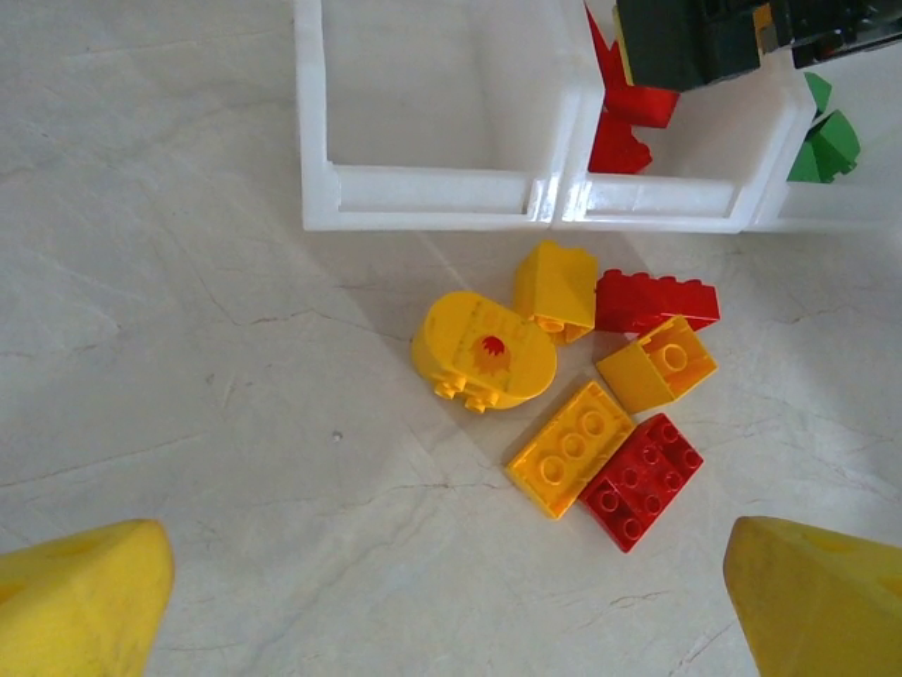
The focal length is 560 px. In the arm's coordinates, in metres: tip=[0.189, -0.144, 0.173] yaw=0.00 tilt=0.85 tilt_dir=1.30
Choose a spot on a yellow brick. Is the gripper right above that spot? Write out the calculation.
Yellow brick: at (555, 466)
Where the gripper would land: (339, 546)
Offset right in the picture ≈ 0.098 m
Offset up in the picture ≈ 0.034 m
Picture right, in the arm's axes = (cos(yaw), sin(yaw)) = (cos(0.00), sin(0.00)) = (1.000, 0.000)
Picture up, in the arm's axes = (-sin(yaw), cos(yaw)) = (0.000, 1.000)
Move = offset right × picture right + offset up × picture up = 0.098 × (1.000, 0.000) + 0.034 × (0.000, 1.000) = (0.098, 0.034) m
New position = tip + move = (0.189, -0.144) + (0.098, 0.034) = (0.287, -0.110) m
Distance to move = √(0.098² + 0.034²) = 0.104 m
Lined up (within 0.02 m)? 0.104 ≥ 0.02, so no
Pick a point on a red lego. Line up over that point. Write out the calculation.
Red lego: at (656, 461)
Where the gripper would land: (339, 546)
Offset right in the picture ≈ 0.142 m
Offset up in the picture ≈ 0.035 m
Picture right, in the arm's axes = (cos(yaw), sin(yaw)) = (cos(0.00), sin(0.00)) = (1.000, 0.000)
Picture up, in the arm's axes = (-sin(yaw), cos(yaw)) = (0.000, 1.000)
Move = offset right × picture right + offset up × picture up = 0.142 × (1.000, 0.000) + 0.035 × (0.000, 1.000) = (0.142, 0.035) m
New position = tip + move = (0.189, -0.144) + (0.142, 0.035) = (0.331, -0.109) m
Distance to move = √(0.142² + 0.035²) = 0.146 m
Lined up to begin with (within 0.02 m)? 0.146 ≥ 0.02, so no
